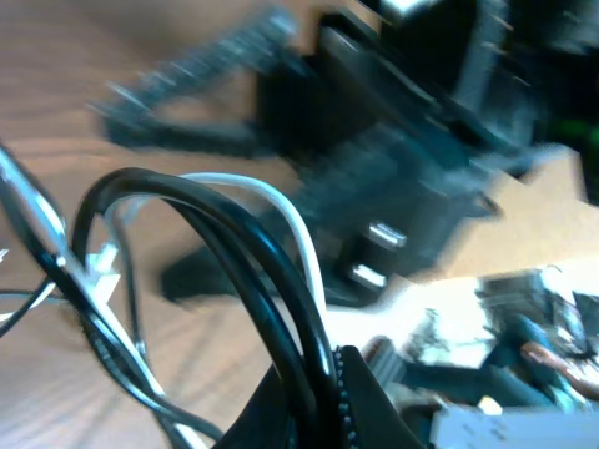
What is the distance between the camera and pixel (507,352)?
~71.9 in

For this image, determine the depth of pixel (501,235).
~33.7 in

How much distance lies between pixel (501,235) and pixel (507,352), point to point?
~49.0 in

